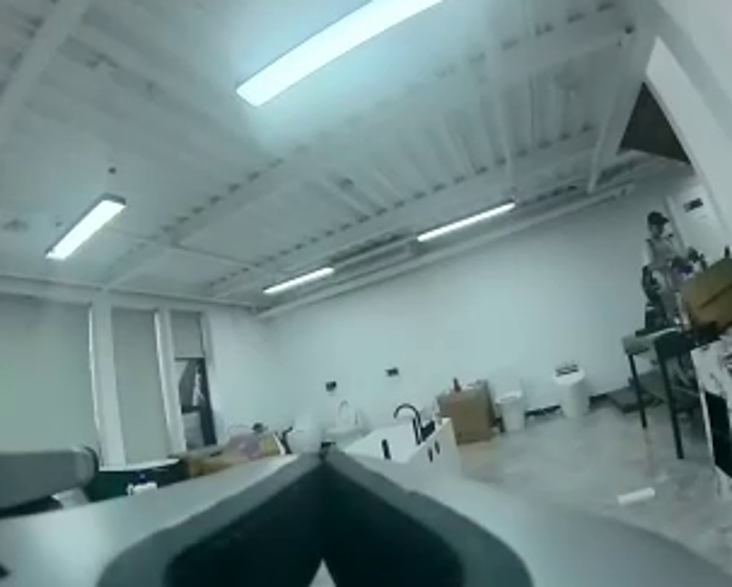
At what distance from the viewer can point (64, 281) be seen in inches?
127.21

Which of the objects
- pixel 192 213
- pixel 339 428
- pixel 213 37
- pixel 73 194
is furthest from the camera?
pixel 339 428

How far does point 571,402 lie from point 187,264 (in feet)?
15.423

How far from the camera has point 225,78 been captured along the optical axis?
1.734m

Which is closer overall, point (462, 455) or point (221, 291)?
point (462, 455)

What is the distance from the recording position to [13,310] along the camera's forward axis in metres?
2.772

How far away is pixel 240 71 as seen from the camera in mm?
1721

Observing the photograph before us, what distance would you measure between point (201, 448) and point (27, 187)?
3.905m

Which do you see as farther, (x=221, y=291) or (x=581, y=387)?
(x=221, y=291)

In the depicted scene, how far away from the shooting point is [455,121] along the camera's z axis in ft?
8.930

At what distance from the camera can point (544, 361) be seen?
4.328m

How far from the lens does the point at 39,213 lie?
2.224 metres

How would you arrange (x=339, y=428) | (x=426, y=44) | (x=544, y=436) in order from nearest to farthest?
(x=426, y=44), (x=544, y=436), (x=339, y=428)

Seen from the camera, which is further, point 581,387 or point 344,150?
point 581,387

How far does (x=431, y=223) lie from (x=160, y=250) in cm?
311.3

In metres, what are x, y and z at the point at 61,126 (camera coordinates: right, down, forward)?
(-1.778, -0.985, 1.588)

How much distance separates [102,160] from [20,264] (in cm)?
201.2

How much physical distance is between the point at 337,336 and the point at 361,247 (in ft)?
4.805

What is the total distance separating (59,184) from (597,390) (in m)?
5.751

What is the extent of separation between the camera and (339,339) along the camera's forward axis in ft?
17.834

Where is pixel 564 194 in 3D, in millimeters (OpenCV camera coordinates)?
(2529, -1225, 4293)

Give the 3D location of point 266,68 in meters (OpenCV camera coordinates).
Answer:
(-0.422, -0.999, 1.407)

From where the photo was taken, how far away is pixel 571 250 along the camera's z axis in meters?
4.323
